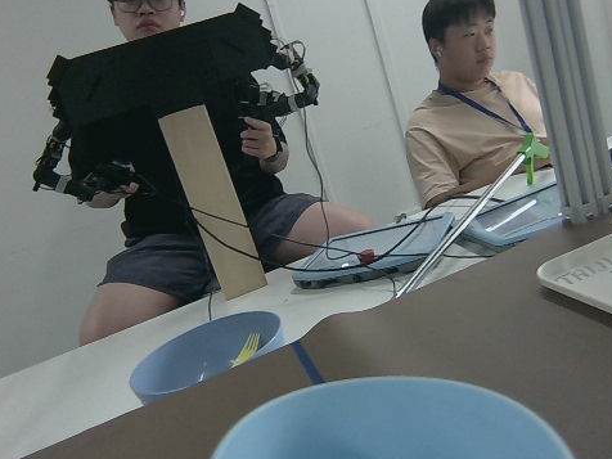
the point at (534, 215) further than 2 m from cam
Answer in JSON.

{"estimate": false}

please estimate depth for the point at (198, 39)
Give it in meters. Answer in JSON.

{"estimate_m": 1.17}

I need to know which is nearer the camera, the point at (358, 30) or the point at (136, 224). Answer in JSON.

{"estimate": "point at (136, 224)"}

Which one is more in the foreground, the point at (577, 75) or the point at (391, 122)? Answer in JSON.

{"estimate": "point at (577, 75)"}

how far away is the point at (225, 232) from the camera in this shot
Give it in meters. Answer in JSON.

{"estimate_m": 1.23}

